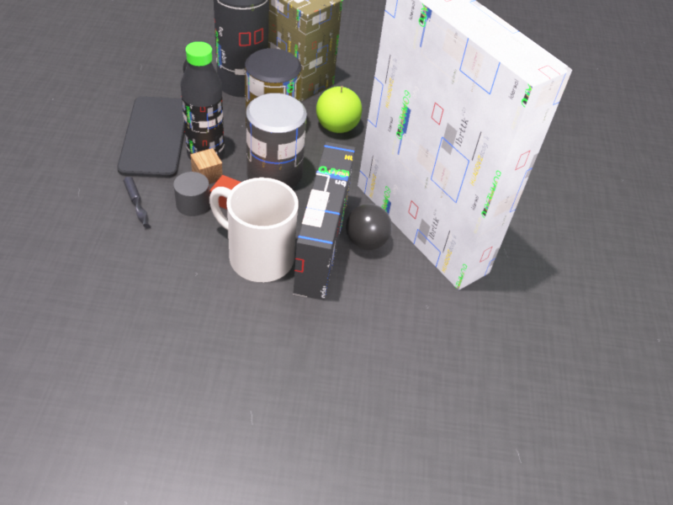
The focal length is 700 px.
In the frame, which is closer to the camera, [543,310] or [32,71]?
[543,310]

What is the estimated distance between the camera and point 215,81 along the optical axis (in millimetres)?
865

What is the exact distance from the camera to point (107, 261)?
827 millimetres

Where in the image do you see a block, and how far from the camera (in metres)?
[207, 165], 0.903 metres

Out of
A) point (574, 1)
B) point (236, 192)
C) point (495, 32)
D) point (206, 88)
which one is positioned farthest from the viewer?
point (574, 1)

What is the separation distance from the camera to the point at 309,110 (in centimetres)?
104.2

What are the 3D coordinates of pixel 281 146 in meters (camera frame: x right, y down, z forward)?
(-0.067, -0.129, 0.861)

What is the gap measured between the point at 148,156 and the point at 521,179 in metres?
0.49

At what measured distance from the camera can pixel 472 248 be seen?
0.79 meters

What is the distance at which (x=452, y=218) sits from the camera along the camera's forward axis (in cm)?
79.8

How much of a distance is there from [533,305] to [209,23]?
0.70 meters

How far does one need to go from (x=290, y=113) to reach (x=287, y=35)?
0.635 ft

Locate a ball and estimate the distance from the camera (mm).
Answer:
(368, 226), 833 mm

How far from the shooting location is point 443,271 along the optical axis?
0.86 m

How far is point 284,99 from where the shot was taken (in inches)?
34.53

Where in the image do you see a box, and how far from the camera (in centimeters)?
(455,128), 73.0 centimeters

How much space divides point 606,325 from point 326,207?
36.1 cm

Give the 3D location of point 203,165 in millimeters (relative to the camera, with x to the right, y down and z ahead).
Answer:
(-171, -112, 902)

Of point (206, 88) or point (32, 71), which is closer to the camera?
point (206, 88)

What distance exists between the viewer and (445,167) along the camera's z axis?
77.1cm
